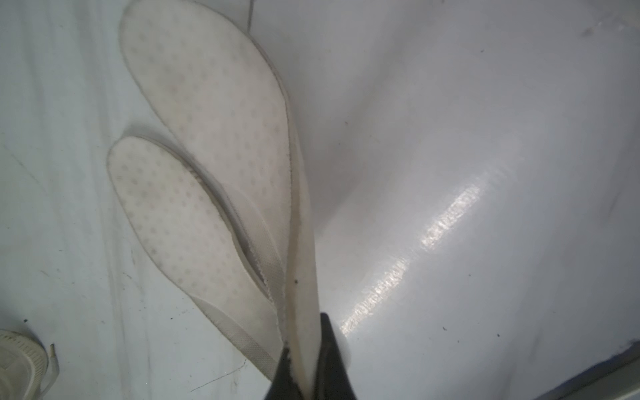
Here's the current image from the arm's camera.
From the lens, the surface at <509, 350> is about 5 inches away.
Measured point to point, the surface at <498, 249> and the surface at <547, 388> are 3 inches apart.
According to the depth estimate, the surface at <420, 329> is 5 inches from the camera.
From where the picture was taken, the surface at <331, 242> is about 5 inches away.
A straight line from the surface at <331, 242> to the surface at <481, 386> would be 5 inches long.
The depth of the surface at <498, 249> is 5 inches.
